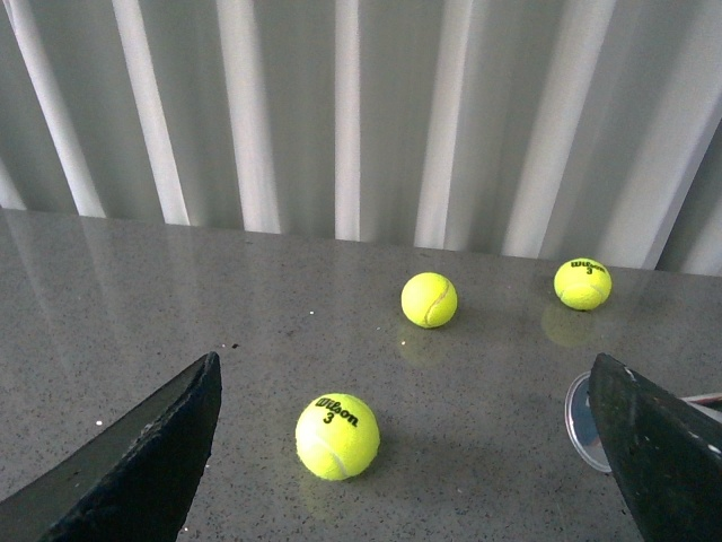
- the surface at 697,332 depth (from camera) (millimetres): 571
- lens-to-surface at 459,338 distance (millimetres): 526
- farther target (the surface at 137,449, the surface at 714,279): surface at 714,279
